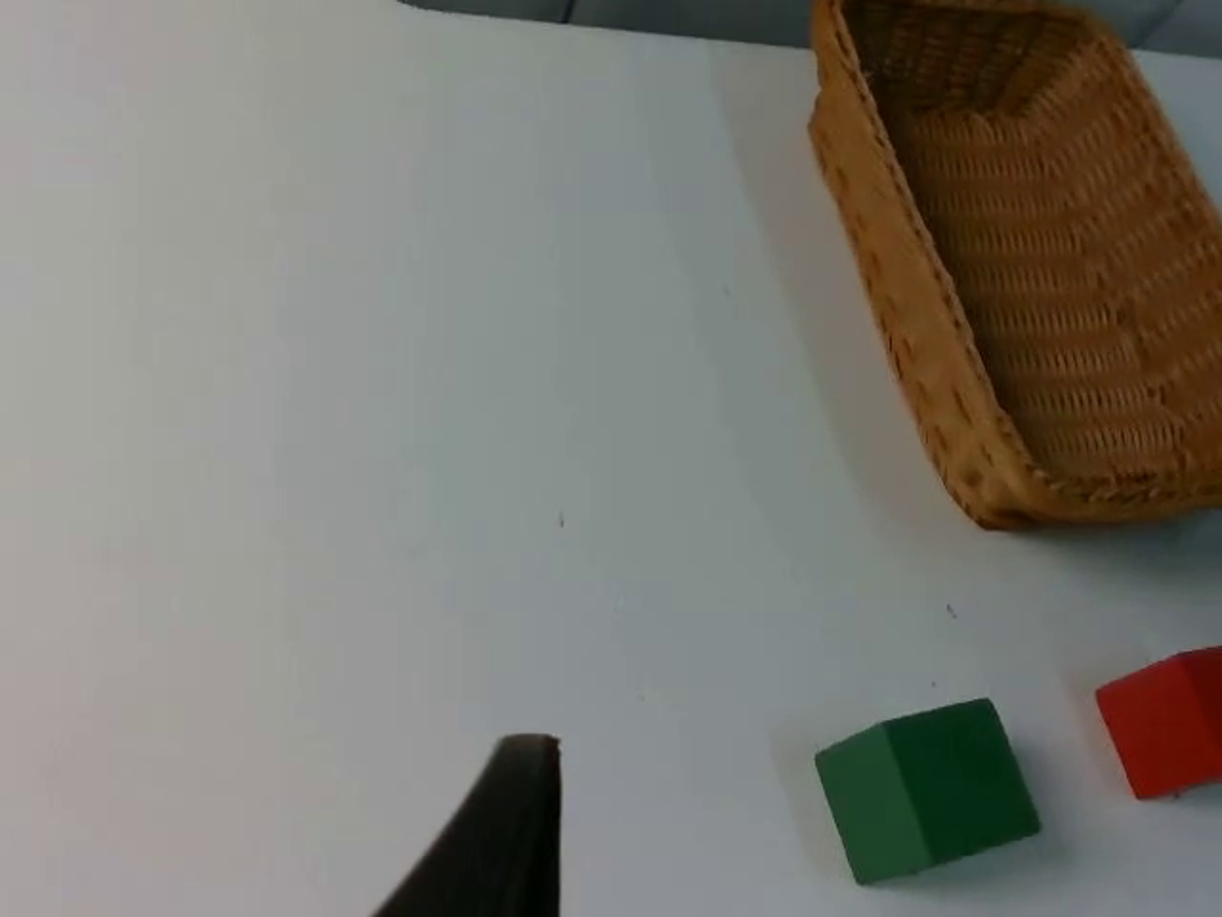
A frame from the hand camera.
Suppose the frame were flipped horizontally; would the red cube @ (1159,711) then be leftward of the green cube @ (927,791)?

Yes

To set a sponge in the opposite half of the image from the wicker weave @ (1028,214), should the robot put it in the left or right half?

Left

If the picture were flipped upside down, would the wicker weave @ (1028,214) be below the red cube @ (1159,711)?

Yes

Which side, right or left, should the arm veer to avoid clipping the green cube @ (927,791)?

Left

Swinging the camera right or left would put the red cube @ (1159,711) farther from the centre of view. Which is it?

Left

